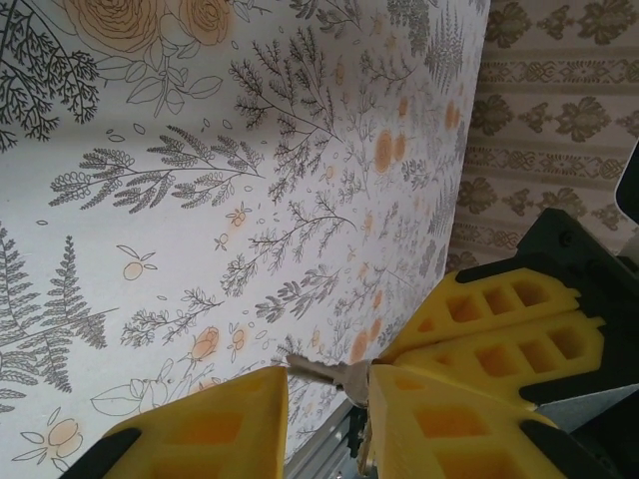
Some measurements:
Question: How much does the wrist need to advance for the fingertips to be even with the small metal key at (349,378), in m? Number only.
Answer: 0.029

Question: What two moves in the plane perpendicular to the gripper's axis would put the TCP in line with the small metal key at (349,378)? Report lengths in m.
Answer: 0.007 right and 0.028 down

